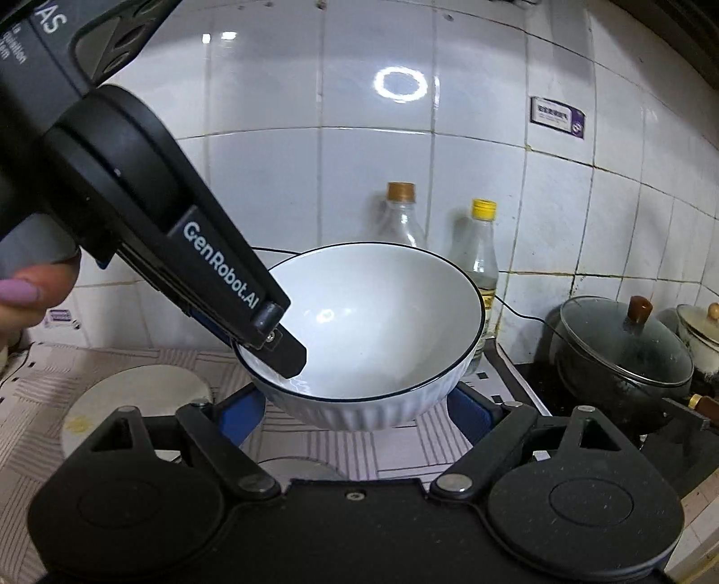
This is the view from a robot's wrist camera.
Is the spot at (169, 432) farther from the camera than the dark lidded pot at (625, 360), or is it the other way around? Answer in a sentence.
Of the spot at (169, 432) and the dark lidded pot at (625, 360), the one sitting further away is the dark lidded pot at (625, 360).
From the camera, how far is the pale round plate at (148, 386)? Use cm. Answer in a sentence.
The distance between the lens and the pale round plate at (148, 386) is 38.1cm.
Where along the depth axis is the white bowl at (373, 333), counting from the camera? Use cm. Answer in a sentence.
The camera is separated from the white bowl at (373, 333) by 18.6cm.
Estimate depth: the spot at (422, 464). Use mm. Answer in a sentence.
The spot at (422, 464) sits 323mm from the camera.
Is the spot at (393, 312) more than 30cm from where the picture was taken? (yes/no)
No.
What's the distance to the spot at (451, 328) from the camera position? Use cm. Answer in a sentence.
The camera is separated from the spot at (451, 328) by 15.7cm.
